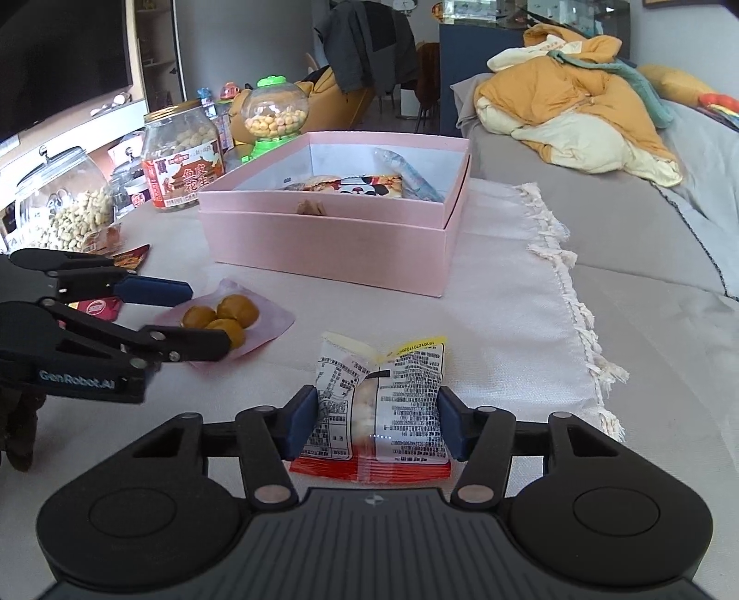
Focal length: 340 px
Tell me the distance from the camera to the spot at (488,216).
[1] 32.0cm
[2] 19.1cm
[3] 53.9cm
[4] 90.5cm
1
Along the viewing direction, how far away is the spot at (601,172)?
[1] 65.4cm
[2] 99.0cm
1
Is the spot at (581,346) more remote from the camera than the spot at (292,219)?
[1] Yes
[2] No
2
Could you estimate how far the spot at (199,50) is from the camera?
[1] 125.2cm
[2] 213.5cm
2
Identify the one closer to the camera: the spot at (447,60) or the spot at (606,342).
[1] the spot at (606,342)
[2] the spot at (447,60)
1
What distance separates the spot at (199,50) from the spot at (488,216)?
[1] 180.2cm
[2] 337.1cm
2
